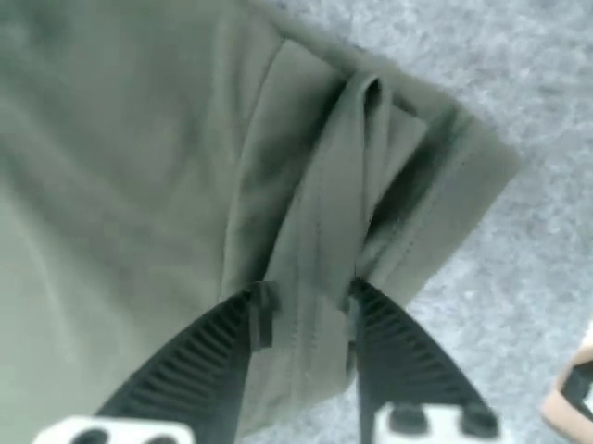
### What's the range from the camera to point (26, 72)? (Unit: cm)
That's 11.8 centimeters.

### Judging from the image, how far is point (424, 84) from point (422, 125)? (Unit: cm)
Close to 1.4 centimeters.

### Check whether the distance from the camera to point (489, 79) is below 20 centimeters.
yep

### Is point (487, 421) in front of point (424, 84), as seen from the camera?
yep

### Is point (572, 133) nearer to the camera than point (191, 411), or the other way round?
Point (191, 411), it seems.

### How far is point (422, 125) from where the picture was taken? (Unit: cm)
11.8 centimeters from the camera.

